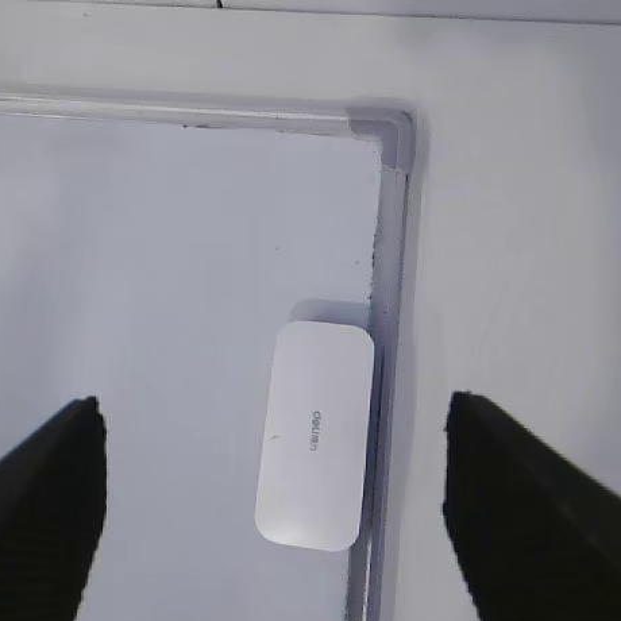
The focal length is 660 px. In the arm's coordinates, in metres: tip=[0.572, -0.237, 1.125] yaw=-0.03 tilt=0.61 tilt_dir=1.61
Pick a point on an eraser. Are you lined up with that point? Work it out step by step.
Eraser: pixel (315, 435)
Spot straight below the gripper: (288, 427)
Error right in the image ≈ 0.016 m
Error up in the image ≈ -0.004 m
Image right, in the arm's axes = (cos(yaw), sin(yaw)) = (cos(-0.03), sin(-0.03)) = (1.000, -0.030)
Image up, in the arm's axes = (-sin(yaw), cos(yaw)) = (0.030, 1.000)
Move = error right * image right + error up * image up = 0.016 * (1.000, -0.030) + (-0.004) * (0.030, 1.000) = (0.016, -0.004) m
New position = tip + move = (0.572, -0.237) + (0.016, -0.004) = (0.588, -0.241) m
Length of the move = sqrt(0.016^2 + (-0.004)^2) = 0.016 m
Lined up (within 0.02 m)? 0.016 < 0.02, so yes
